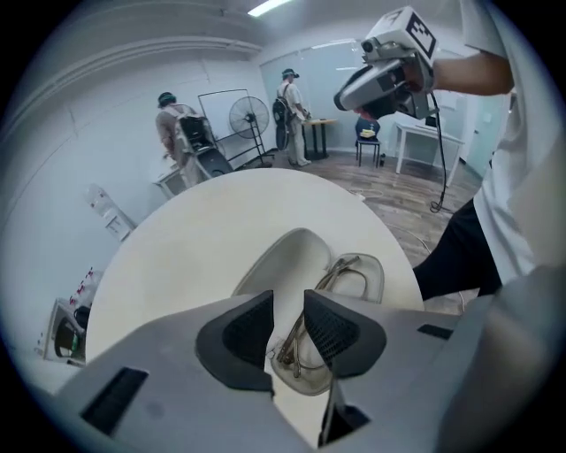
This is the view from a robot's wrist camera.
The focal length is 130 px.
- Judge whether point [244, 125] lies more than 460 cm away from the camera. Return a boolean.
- False
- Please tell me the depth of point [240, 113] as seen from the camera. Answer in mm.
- 2006 mm.
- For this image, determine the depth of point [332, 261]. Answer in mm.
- 194 mm.
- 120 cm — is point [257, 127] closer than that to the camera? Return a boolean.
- False
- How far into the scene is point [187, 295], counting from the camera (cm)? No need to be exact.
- 18 cm.
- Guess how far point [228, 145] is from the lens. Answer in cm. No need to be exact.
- 243 cm.
